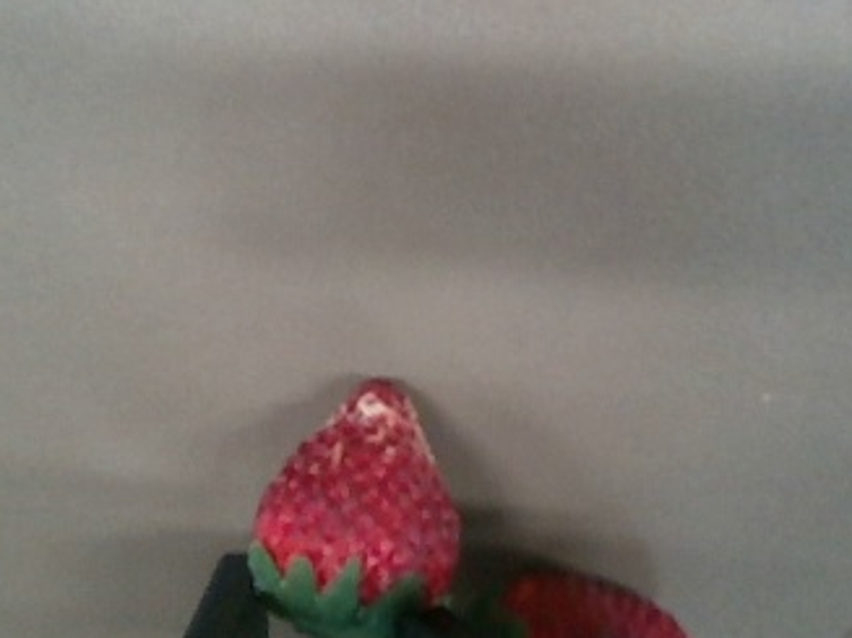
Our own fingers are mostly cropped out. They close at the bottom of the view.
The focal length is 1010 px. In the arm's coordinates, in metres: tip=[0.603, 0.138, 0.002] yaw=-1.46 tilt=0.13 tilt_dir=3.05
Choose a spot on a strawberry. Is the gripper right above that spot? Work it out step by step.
Strawberry: pixel (353, 548)
Spot straight below the gripper: (352, 592)
Gap right in the image ≈ 0.003 m
Gap up in the image ≈ 0.023 m
Image right, in the arm's axes = (cos(yaw), sin(yaw)) = (cos(-1.46), sin(-1.46)) = (0.111, -0.994)
Image up, in the arm's axes = (-sin(yaw), cos(yaw)) = (0.994, 0.111)
Move = gap right × image right + gap up × image up = 0.003 × (0.111, -0.994) + 0.023 × (0.994, 0.111) = (0.023, 0.000) m
New position = tip + move = (0.603, 0.138) + (0.023, 0.000) = (0.626, 0.138) m
Length of the move = √(0.023² + 0.000²) = 0.023 m
Lined up (within 0.02 m)? 0.023 ≥ 0.02, so no
